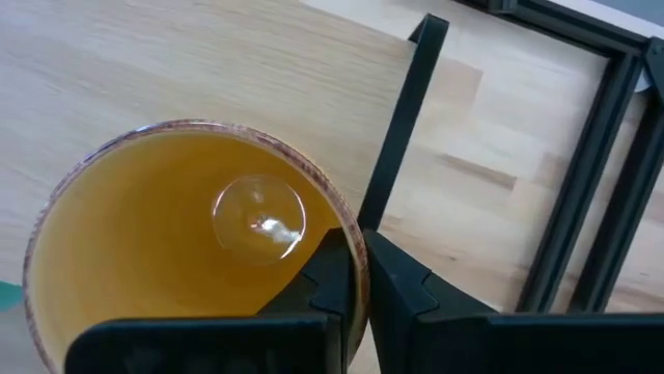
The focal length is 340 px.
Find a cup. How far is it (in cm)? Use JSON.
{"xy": [130, 259], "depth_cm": 11.7}
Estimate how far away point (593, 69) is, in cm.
33.6
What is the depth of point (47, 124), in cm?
17.9
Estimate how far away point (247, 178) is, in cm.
14.8
